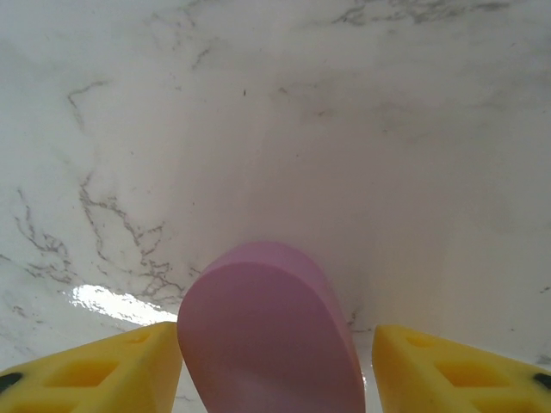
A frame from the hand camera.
For this image, determine the depth of the pink case located at (269, 335). I need it in cm. No need to be exact. Spell it out. Eight centimetres.
At what distance from the camera does the spot at pixel (133, 366) appear? I need it in cm. No need to be exact. Spell it out. Seven centimetres.
Work out how far the spot at pixel (292, 334) is from the camera's viewpoint. I need it in cm. No need to be exact. Spell it out. Eight centimetres.
I need the actual distance from the pink case located at (269, 335) to the spot at pixel (291, 199), not the on-screen one. I need it in cm. No need to be exact. Spell it out. Four centimetres.
Tell me the distance from the viewpoint to the spot at pixel (277, 332). I need it in cm. No need to be exact. Spell it out. Eight centimetres.
What's the distance to the spot at pixel (291, 199) from the camera position? I need it in cm. No need to be exact. Spell it out. Ten centimetres.
Tell me how far into the scene the spot at pixel (234, 369) sits, measured from the camera. I need it in cm. No need to be exact. Spell it out. Nine centimetres.
Quick check: how far is the spot at pixel (277, 332) from the spot at pixel (518, 215)? I need it in cm. No need to be exact. Spell it out. Seven centimetres.
